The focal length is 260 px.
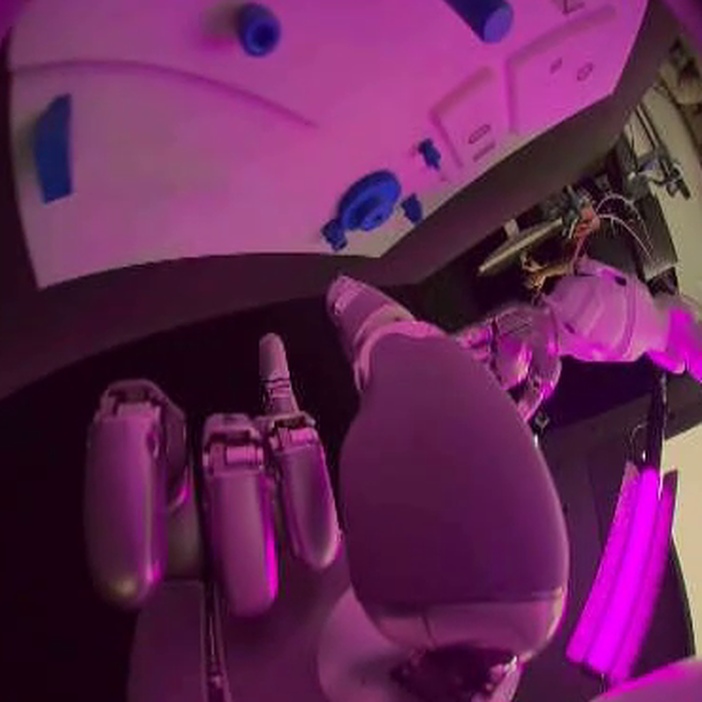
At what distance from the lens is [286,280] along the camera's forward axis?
0.32m

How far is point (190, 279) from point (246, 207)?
0.259 ft

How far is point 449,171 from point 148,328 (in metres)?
0.34

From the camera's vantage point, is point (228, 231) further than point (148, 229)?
Yes

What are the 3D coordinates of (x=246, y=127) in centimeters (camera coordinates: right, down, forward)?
(-5.1, -9.3, 10.8)

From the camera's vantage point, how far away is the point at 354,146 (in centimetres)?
16.1

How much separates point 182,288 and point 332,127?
163 mm

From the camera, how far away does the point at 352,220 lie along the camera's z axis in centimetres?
22.7

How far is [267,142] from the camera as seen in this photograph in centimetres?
12.4

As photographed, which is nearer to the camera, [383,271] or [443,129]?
[443,129]

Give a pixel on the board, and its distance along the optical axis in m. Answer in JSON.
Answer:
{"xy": [237, 125], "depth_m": 0.104}

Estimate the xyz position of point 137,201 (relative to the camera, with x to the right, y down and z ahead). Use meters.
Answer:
(-0.111, -0.067, 0.100)

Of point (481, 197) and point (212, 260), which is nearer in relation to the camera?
point (212, 260)

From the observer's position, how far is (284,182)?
0.16 m

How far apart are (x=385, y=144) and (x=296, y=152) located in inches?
2.80

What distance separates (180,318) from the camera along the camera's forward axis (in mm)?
236

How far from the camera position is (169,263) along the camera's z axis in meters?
0.16

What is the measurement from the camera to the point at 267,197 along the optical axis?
0.16 metres
